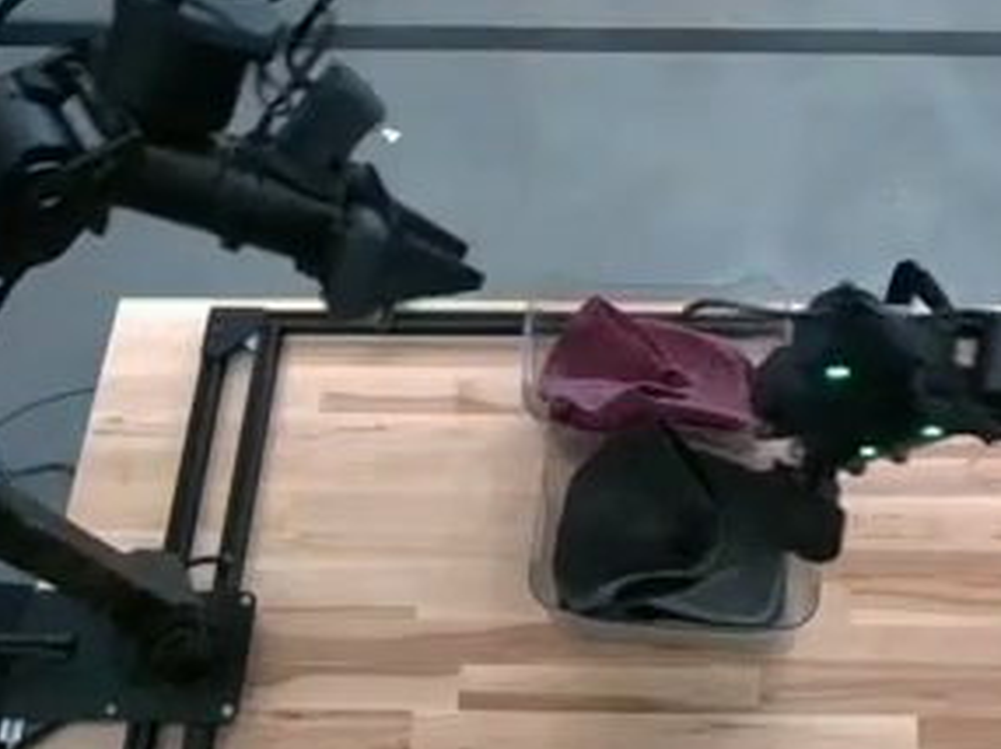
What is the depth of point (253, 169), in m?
0.600
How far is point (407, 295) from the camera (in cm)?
64.7
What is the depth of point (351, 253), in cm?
57.1
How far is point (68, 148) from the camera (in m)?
0.536
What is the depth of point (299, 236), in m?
0.623
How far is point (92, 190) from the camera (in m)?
0.547
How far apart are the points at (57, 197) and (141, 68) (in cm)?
7.5
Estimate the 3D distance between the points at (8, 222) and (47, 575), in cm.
33.6
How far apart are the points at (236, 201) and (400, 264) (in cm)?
9.3
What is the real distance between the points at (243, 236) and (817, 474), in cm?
41.5
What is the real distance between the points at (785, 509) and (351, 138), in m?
0.370
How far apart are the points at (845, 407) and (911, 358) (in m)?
0.085
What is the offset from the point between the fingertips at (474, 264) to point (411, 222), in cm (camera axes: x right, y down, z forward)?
-3.9, -2.6, 0.1
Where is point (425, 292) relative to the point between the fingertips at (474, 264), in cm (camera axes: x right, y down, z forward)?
-2.2, 2.5, -4.1
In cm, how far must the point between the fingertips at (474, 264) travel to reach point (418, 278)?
5.6
